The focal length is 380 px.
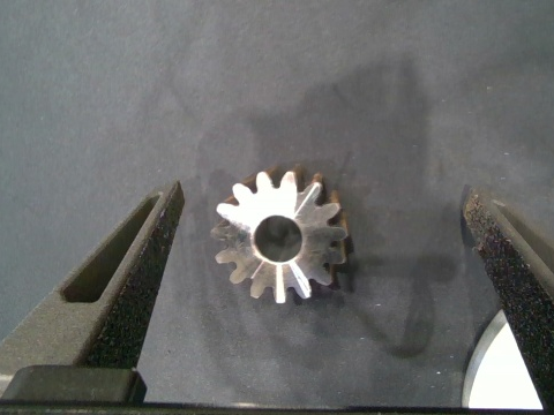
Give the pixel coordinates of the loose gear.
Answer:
[278,235]

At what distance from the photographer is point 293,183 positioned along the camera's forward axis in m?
0.115

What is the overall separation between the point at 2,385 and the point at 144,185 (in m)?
0.090

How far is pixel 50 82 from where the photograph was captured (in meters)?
0.143

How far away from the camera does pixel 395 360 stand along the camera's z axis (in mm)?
145

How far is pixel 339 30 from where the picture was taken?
0.410 ft

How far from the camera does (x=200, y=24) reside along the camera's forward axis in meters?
0.131

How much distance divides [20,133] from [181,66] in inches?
2.77

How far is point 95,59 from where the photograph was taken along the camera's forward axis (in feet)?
0.456

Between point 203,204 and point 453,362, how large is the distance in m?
0.114

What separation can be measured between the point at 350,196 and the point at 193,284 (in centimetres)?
7.1

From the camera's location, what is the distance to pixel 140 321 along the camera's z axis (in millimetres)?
92

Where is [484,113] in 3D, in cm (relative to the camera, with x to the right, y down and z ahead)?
(7.0, -3.2, 12.3)

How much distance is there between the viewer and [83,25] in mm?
137

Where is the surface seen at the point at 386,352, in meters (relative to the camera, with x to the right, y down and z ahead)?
(0.043, 0.057, 0.145)

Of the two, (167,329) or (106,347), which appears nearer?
(106,347)

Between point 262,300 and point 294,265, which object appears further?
point 262,300

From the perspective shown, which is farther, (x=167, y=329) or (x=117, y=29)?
(x=167, y=329)
